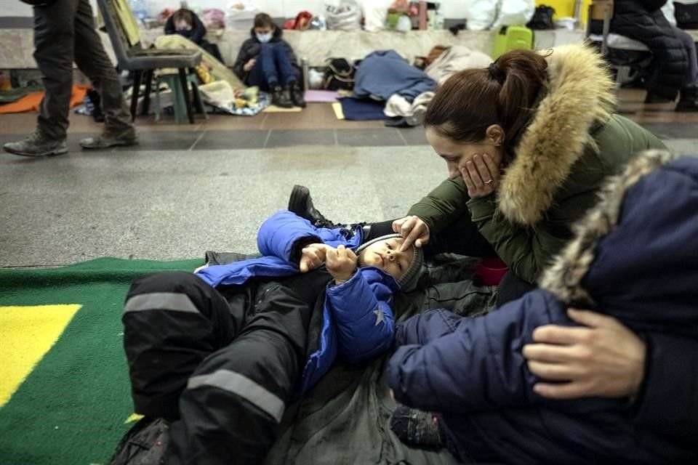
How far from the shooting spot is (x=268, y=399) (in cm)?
95

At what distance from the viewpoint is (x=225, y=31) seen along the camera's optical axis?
565 centimetres

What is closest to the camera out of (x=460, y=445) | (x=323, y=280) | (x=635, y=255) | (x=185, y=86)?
(x=635, y=255)

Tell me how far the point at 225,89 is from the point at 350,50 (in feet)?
5.61

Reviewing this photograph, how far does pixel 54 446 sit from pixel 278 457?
0.51 meters

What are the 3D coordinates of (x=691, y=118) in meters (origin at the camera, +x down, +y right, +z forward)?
(-0.95, 2.85, 4.28)

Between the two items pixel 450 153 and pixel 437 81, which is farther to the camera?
pixel 437 81

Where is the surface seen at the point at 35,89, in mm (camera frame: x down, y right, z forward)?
(-1480, -3235, 5301)

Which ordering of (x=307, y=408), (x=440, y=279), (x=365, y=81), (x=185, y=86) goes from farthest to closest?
(x=365, y=81) > (x=185, y=86) > (x=440, y=279) > (x=307, y=408)

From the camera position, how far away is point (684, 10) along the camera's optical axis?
5.25m

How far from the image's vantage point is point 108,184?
283 cm

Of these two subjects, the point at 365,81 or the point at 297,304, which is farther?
the point at 365,81

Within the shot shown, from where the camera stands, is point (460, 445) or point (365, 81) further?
point (365, 81)

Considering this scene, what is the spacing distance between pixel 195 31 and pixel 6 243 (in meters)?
3.86

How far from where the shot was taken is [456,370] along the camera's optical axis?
83 cm

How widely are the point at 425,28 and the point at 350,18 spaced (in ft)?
2.89

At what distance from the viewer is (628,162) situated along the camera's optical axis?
2.34ft

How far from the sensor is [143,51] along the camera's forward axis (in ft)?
13.2

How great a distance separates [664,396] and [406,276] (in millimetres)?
997

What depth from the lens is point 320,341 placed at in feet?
4.19

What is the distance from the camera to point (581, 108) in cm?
108

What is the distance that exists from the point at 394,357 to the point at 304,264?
537 millimetres

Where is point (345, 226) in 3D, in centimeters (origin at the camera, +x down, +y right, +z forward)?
(-2, -1, 188)
